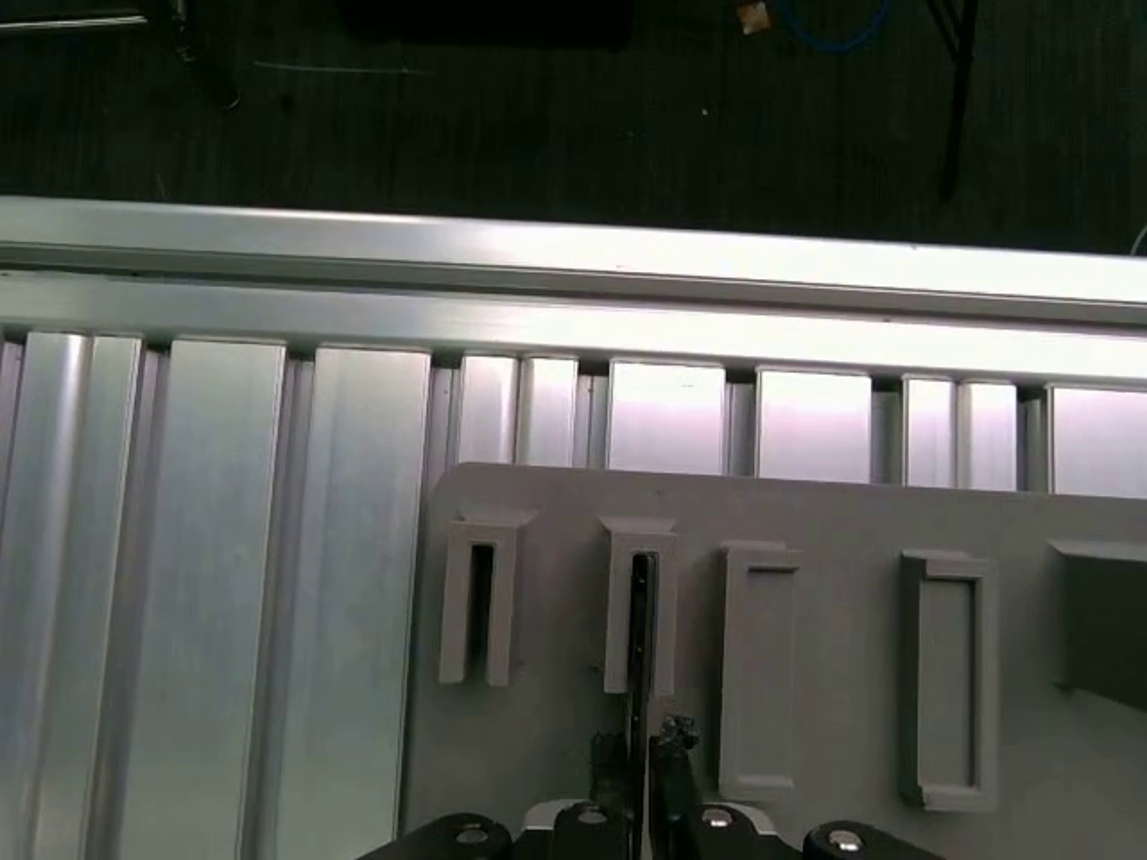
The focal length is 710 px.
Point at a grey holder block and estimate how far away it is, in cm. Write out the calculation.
Position in the image: (950, 595)
Edge pixels: (949, 552), (949, 810)
Apparent size = 810 - 552 = 258 px
Physical size ~ 6.0 cm
Distance = focal length * physical size / apparent size = 710 * 6.0 / 258 = 16.5 cm
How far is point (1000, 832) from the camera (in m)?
0.176
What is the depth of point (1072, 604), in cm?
17.5
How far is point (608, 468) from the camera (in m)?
0.185
